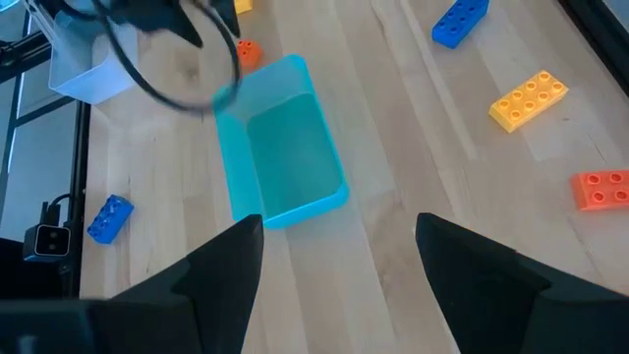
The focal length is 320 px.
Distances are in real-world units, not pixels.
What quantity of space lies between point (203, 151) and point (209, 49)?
18.7cm

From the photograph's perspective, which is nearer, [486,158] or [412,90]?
[486,158]

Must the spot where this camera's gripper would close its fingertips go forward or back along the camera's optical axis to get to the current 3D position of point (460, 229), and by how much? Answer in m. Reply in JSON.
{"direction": "back", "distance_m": 0.019}

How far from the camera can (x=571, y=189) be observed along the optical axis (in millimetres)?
308

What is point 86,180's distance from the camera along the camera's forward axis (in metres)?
0.53

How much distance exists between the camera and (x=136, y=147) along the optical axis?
0.51 meters

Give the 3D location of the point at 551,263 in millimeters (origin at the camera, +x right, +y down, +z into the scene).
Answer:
(225, 80, 296)

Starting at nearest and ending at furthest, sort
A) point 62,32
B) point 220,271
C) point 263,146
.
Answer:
1. point 220,271
2. point 263,146
3. point 62,32

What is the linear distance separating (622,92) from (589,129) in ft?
0.16

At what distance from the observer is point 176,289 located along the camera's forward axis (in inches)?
2.33

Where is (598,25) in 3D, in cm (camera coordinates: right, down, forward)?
(30.4, -16.1, 33.5)

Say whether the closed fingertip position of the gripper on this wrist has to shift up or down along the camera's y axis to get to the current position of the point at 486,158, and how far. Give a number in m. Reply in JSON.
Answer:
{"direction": "up", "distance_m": 0.039}

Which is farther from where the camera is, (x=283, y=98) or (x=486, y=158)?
(x=283, y=98)

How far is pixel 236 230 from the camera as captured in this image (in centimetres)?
9.1

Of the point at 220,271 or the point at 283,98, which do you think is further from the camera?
the point at 283,98

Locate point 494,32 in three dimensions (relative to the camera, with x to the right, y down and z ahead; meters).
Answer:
(0.220, -0.174, 0.380)

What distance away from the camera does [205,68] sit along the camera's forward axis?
1.697 ft

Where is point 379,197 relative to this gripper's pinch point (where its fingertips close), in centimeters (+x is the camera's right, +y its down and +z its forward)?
(6.7, 0.4, 25.7)

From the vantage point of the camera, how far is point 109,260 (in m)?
0.46

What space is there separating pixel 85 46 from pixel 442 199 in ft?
2.33

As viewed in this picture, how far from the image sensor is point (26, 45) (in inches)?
27.15

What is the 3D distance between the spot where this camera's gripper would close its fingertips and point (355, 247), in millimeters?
258

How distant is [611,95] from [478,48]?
5.54 inches

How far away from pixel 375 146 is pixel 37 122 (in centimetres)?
66.3

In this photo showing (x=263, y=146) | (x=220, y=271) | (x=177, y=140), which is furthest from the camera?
(x=177, y=140)

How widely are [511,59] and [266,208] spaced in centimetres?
34.0

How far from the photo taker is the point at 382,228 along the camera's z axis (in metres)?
0.35
